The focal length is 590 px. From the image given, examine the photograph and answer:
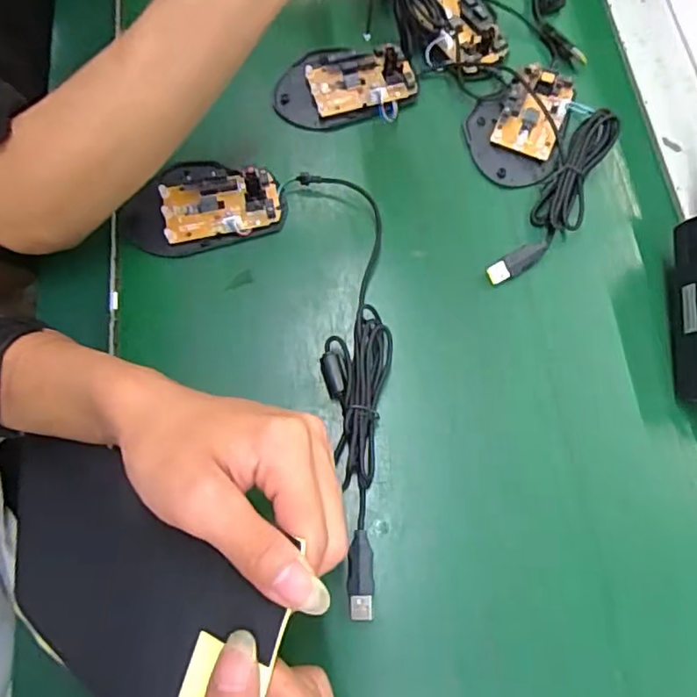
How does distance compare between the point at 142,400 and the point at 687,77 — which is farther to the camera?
the point at 687,77

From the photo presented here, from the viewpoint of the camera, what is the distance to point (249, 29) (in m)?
0.327

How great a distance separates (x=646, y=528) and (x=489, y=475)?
9.7 centimetres

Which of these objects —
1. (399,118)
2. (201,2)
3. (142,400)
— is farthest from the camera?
(399,118)

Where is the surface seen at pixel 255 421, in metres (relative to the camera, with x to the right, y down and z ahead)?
(-0.039, 0.031, 0.248)

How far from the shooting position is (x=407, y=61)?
473mm

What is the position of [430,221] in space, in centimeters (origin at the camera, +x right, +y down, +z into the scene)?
(5.9, -9.2, 42.8)

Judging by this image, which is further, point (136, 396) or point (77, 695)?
point (77, 695)

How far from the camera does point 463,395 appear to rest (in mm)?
389

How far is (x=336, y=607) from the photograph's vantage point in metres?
0.331

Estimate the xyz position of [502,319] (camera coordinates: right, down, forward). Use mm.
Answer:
(106, -20, 406)

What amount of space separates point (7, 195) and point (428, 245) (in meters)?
0.268

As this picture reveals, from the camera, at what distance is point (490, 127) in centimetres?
45.3

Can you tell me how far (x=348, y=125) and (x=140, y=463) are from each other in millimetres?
314

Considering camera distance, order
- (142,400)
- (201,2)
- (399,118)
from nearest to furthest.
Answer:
(142,400) < (201,2) < (399,118)

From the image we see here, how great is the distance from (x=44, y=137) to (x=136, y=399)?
17.7cm

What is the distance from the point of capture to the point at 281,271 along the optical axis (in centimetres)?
41.1

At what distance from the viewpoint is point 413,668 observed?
1.067 feet

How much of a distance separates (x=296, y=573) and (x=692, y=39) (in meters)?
0.530

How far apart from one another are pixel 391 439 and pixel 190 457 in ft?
0.524

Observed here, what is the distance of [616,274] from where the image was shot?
0.422 m

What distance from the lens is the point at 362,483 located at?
34.7 centimetres
